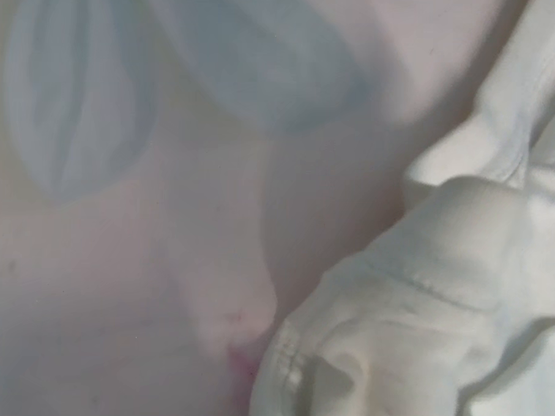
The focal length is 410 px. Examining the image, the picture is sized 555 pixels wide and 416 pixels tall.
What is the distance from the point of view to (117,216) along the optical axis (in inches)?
3.42

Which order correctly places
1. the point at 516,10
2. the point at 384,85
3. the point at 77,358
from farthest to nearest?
1. the point at 516,10
2. the point at 384,85
3. the point at 77,358

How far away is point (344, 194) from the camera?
0.390ft

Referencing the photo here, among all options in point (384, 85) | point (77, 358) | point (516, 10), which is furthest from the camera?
point (516, 10)

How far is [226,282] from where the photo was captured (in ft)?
0.325

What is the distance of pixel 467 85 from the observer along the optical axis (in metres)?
0.146

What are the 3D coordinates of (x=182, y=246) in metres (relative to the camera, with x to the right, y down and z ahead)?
(-0.023, 0.009, 0.094)

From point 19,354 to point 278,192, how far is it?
69 millimetres

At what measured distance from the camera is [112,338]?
0.084 metres

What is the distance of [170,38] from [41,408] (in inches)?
3.15

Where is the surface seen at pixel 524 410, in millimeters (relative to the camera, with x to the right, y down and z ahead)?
(83, 65, 143)

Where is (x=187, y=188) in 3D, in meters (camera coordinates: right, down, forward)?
(-0.022, -0.004, 0.096)

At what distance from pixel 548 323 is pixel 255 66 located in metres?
0.134

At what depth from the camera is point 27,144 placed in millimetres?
79

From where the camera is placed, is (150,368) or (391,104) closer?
(150,368)

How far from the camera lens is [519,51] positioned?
0.524 feet

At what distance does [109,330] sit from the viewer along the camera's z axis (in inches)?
3.29

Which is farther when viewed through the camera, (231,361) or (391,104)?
(391,104)

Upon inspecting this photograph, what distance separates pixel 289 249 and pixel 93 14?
0.218 feet

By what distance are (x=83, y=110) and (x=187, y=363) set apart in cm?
5.7

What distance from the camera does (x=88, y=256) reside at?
0.272 feet
